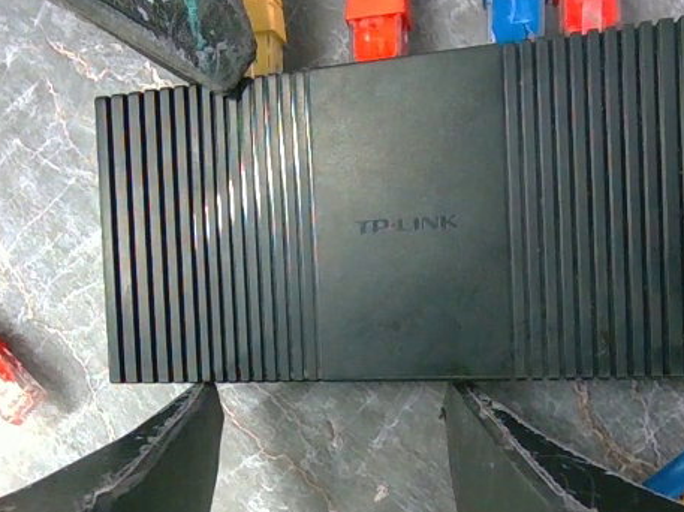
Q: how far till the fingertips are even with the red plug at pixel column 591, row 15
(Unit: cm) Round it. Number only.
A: 4
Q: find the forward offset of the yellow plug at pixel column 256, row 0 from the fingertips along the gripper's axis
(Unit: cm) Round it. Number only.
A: 6
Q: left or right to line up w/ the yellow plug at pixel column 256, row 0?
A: left
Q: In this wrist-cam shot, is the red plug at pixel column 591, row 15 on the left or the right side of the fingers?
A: right
